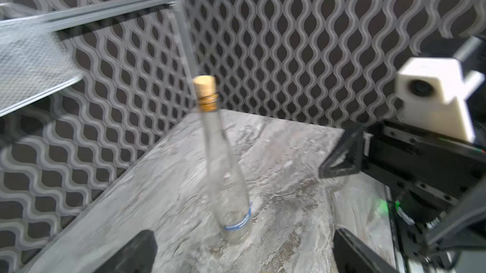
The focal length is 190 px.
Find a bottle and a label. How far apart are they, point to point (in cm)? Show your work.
Bottle: pixel (226, 184), depth: about 30.0 cm
Label: pixel (237, 226), depth: about 35.4 cm
Difference in the image plane: about 8.9 cm
Depth difference = 35.4 - 30.0 = 5.4 cm
Distance = sqrt(difference in the image plane^2 + depth difference^2) = sqrt(8.9^2 + 5.4^2) = 10.4 cm
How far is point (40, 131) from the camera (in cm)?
42.9
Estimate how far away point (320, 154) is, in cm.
57.5
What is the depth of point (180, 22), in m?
0.72
